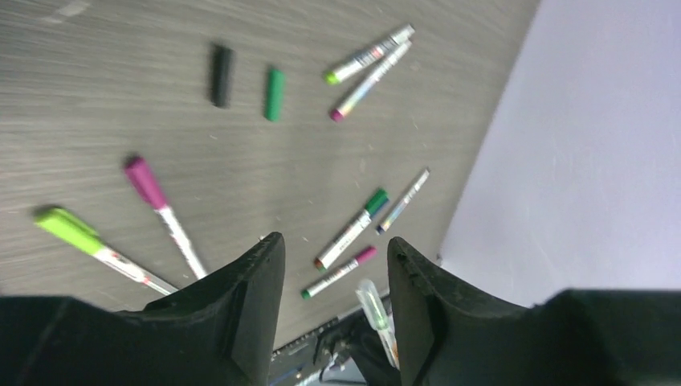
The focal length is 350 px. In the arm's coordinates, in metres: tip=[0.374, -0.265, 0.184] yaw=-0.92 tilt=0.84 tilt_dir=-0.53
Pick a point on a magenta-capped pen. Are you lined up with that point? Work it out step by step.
Magenta-capped pen: at (138, 170)
Going straight down, the gripper lands at: (169, 131)
Gap right in the image ≈ -0.031 m
Gap up in the image ≈ -0.017 m
Image right, in the arm's axes = (cos(yaw), sin(yaw)) = (cos(-0.92), sin(-0.92)) = (0.606, -0.796)
Image up, in the arm's axes = (-sin(yaw), cos(yaw)) = (0.796, 0.606)
Move = gap right × image right + gap up × image up = -0.031 × (0.606, -0.796) + (-0.017) × (0.796, 0.606) = (-0.032, 0.014) m
New position = tip + move = (0.374, -0.265) + (-0.032, 0.014) = (0.342, -0.251) m
Length of the move = √((-0.032)² + 0.014²) = 0.035 m
Lined up (within 0.02 m)? 0.035 ≥ 0.02, so no
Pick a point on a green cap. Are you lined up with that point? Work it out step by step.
Green cap: at (55, 220)
Going straight down, the gripper lands at: (169, 131)
Gap right in the image ≈ -0.083 m
Gap up in the image ≈ -0.031 m
Image right, in the arm's axes = (cos(yaw), sin(yaw)) = (cos(-0.92), sin(-0.92)) = (0.606, -0.796)
Image up, in the arm's axes = (-sin(yaw), cos(yaw)) = (0.796, 0.606)
Move = gap right × image right + gap up × image up = -0.083 × (0.606, -0.796) + (-0.031) × (0.796, 0.606) = (-0.075, 0.047) m
New position = tip + move = (0.374, -0.265) + (-0.075, 0.047) = (0.299, -0.218) m
Length of the move = √((-0.075)² + 0.047²) = 0.089 m
Lined up (within 0.02 m)? 0.089 ≥ 0.02, so no
